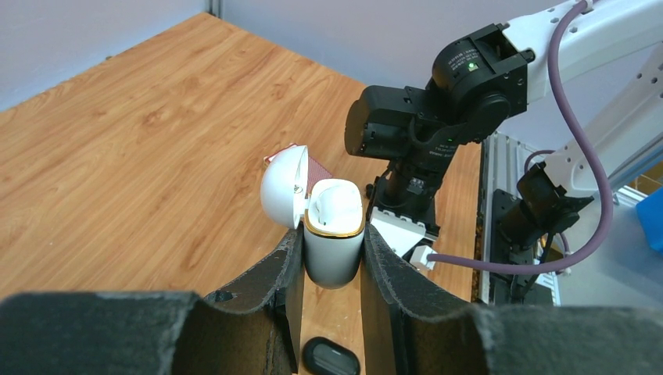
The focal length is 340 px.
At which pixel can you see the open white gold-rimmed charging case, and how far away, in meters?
(334, 210), 0.119 meters

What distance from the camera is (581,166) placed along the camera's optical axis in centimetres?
43.0

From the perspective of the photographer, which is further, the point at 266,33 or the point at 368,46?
the point at 266,33

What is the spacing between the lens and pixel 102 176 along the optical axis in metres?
0.444

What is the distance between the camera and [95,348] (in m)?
0.031

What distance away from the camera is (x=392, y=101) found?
31.3cm

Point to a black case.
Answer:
[331, 361]

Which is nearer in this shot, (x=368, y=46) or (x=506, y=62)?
(x=506, y=62)

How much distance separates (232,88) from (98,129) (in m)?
0.232

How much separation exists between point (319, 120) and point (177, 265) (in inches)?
14.35

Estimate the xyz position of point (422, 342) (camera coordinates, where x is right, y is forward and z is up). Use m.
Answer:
(0.012, 0.049, -0.022)

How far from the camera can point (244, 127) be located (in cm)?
57.5

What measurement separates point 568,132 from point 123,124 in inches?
34.20

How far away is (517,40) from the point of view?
0.935 ft

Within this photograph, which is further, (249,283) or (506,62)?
(506,62)

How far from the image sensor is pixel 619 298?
1.846 feet

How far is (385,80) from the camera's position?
31.75 inches

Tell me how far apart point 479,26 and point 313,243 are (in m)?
0.708

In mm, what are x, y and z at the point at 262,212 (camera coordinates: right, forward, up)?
(-107, 479, -31)
